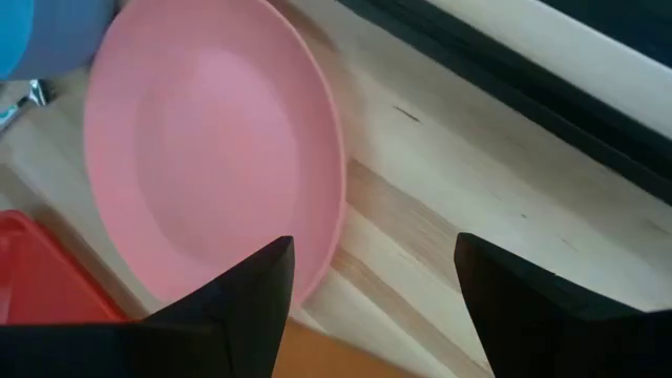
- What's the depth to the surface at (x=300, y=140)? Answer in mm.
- 217 mm.
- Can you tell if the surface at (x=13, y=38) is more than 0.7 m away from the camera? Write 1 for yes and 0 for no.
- 0
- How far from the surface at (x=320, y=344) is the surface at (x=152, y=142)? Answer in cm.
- 20.8 cm.
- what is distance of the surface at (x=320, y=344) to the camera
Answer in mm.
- 233 mm.
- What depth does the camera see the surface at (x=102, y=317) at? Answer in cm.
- 34.5 cm.
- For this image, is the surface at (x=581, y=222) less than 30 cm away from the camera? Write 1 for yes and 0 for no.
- 1
